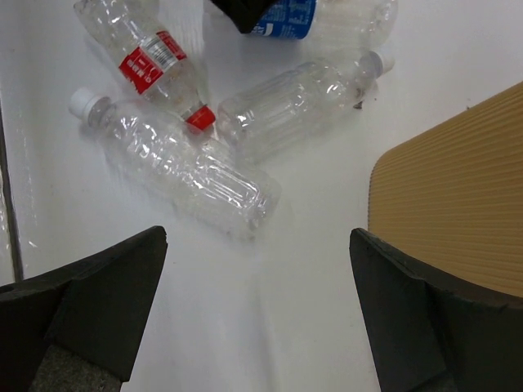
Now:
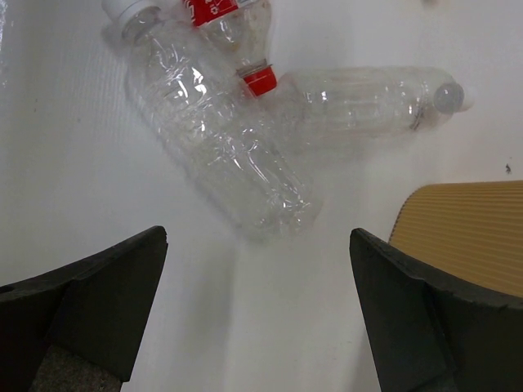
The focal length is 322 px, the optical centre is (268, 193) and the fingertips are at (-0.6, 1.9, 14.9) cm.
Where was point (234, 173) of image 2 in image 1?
[207, 195]
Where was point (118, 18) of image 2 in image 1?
[83, 115]
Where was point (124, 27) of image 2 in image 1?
[88, 119]
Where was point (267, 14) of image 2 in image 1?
[190, 67]
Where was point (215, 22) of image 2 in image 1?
[153, 88]
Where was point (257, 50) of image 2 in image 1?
[193, 96]
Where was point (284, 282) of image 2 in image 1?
[275, 270]
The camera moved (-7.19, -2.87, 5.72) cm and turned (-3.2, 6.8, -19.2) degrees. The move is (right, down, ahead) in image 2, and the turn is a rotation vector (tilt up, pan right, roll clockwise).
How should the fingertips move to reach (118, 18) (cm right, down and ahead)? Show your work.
Same point in image 1: (83, 115)
Lens distortion: small
Corrected for the turn = (83, 115) rotated by (3.2, -6.8, 19.2) degrees = (68, 20)
Disparity in x = 68 - 118 = -50 px
Pixels from centre = 68 - 268 = -200 px
Depth = (focal length · move right - pixels from centre · move ahead) / disparity = (322 · (-7.19) - (-200) · 5.72) / (-50) = (-2315.18 - (-1144)) / (-50) = -1171.18 / (-50) = 23.4 cm
Right of the camera ≈ -11.1 cm
Down from the camera ≈ -13.0 cm
From the fingertips = (right, down, depth) - fingertips = (-11.1, -13.0, 23.4) - (-0.6, 1.9, 14.9) = (-10.5, -14.9, 8.5) cm
Is that point where the fingertips would close? no
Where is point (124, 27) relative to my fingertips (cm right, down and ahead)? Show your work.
Same point in image 1: (88, 119)
Lens distortion: small
Corrected for the turn = (88, 119) rotated by (3.2, -6.8, 19.2) degrees = (72, 26)
Disparity in x = 72 - 124 = -52 px
Pixels from centre = 72 - 268 = -196 px
Depth = (focal length · move right - pixels from centre · move ahead) / disparity = (322 · (-7.19) - (-196) · 5.72) / (-52) = (-2315.18 - (-1121.12)) / (-52) = -1194.06 / (-52) = 23.0 cm
Right of the camera ≈ -10.5 cm
Down from the camera ≈ -12.0 cm
From the fingertips = (right, down, depth) - fingertips = (-10.5, -12.0, 23.0) - (-0.6, 1.9, 14.9) = (-9.9, -13.9, 8.1) cm
Is that point where the fingertips would close? no
